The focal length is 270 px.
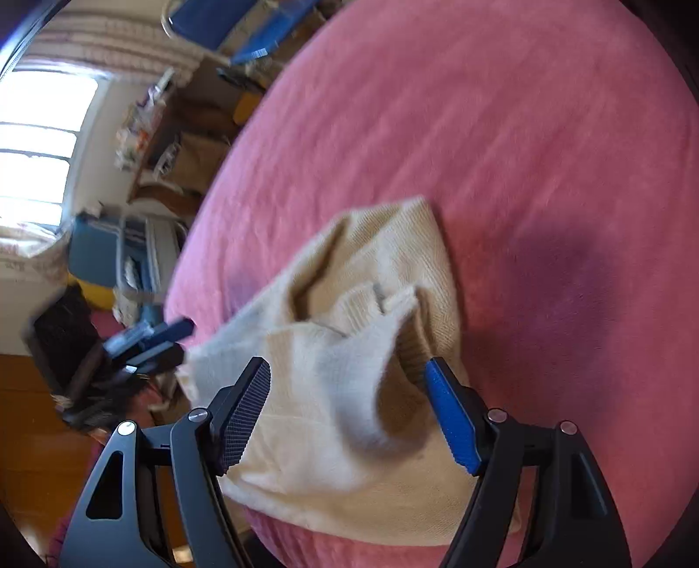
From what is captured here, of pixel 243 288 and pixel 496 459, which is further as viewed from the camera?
pixel 243 288

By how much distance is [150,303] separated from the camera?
1.01 metres

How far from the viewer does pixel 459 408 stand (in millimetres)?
80

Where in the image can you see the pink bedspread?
[503,153]

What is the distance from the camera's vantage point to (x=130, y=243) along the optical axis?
116.4cm

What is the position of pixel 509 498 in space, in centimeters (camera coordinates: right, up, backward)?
(3.7, -4.7, -4.0)

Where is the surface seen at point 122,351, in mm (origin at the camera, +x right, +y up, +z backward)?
(-207, -54, -182)

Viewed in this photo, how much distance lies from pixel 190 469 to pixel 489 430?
0.09 meters

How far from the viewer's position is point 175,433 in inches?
2.40

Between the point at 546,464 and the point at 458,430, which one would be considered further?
the point at 458,430

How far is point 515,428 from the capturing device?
0.06 metres

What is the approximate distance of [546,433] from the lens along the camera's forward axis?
0.202ft

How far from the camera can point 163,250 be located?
4.222ft

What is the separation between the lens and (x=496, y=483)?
4.6 cm

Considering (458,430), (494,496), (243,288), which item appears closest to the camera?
(494,496)

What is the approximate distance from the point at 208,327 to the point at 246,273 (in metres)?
0.12

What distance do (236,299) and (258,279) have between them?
0.159 ft
